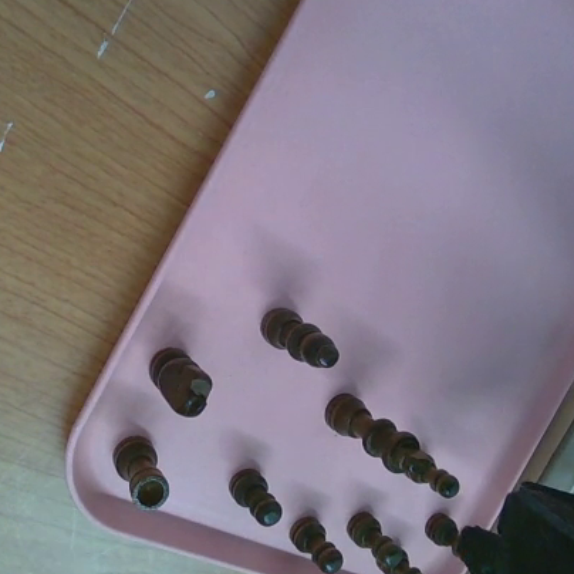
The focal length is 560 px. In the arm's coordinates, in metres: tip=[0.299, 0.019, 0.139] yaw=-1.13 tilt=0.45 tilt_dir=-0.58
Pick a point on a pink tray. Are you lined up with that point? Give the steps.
Pink tray: at (449, 169)
Where the gripper would land: (121, 362)
Gap right in the picture ≈ 0.149 m
Gap up in the picture ≈ 0.071 m
Picture right, in the arm's axes = (cos(yaw), sin(yaw)) = (cos(-1.13), sin(-1.13)) = (0.427, -0.904)
Picture up, in the arm's axes = (-sin(yaw), cos(yaw)) = (0.904, 0.427)
Move = gap right × picture right + gap up × picture up = 0.149 × (0.427, -0.904) + 0.071 × (0.904, 0.427) = (0.128, -0.104) m
Target = tip + move = (0.299, 0.019) + (0.128, -0.104) = (0.427, -0.085) m
Length of the move = √(0.128² + (-0.104)²) = 0.165 m
Lined up (within 0.02 m)? 0.165 ≥ 0.02, so no
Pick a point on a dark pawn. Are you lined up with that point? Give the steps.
Dark pawn: at (286, 330)
Where the gripper would land: (121, 362)
Gap right in the picture ≈ 0.065 m
Gap up in the picture ≈ 0.007 m
Picture right, in the arm's axes = (cos(yaw), sin(yaw)) = (cos(-1.13), sin(-1.13)) = (0.427, -0.904)
Picture up, in the arm's axes = (-sin(yaw), cos(yaw)) = (0.904, 0.427)
Move = gap right × picture right + gap up × picture up = 0.065 × (0.427, -0.904) + 0.007 × (0.904, 0.427) = (0.034, -0.056) m
Target = tip + move = (0.299, 0.019) + (0.034, -0.056) = (0.333, -0.037) m
Length of the move = √(0.034² + (-0.056)²) = 0.066 m
Lined up (within 0.02 m)? 0.066 ≥ 0.02, so no
